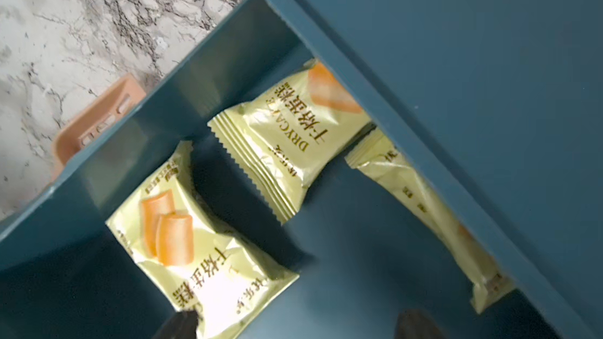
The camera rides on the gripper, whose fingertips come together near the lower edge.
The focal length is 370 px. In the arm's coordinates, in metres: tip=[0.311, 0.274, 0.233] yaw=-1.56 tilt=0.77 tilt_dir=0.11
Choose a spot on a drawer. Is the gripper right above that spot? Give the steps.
Drawer: pixel (356, 283)
Spot straight below the gripper: (304, 301)
Offset right in the picture: about 0.022 m
Offset up in the picture: about 0.007 m
Picture right, in the arm's axes = (cos(yaw), sin(yaw)) = (cos(-1.56), sin(-1.56)) = (0.011, -1.000)
Picture up, in the arm's axes = (-sin(yaw), cos(yaw)) = (1.000, 0.011)
Move = offset right * picture right + offset up * picture up = 0.022 * (0.011, -1.000) + 0.007 * (1.000, 0.011) = (0.007, -0.022) m
Target = tip + move = (0.311, 0.274) + (0.007, -0.022) = (0.318, 0.252) m
Length of the move = sqrt(0.007^2 + (-0.022)^2) = 0.023 m
Lined up (within 0.02 m)? 0.023 >= 0.02, so no
